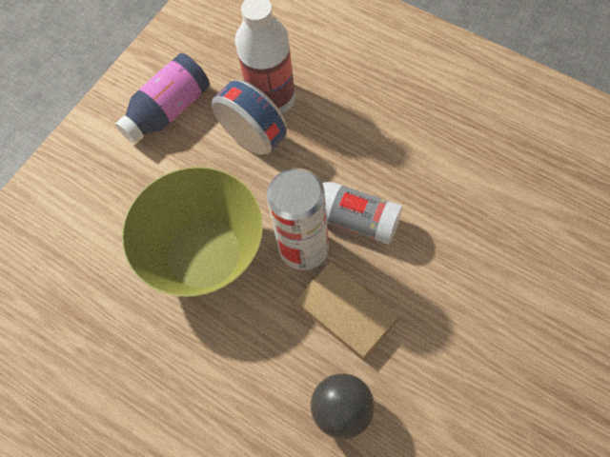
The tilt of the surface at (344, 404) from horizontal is 9 deg.
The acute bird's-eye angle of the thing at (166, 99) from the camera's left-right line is 48 deg.
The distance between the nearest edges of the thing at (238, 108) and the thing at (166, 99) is 38 millimeters.
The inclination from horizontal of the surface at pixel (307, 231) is 90 deg.
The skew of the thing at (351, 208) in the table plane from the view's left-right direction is 23 deg.
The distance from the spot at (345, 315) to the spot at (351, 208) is 110 millimeters.
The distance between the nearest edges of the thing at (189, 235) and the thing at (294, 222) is 11 millimeters.
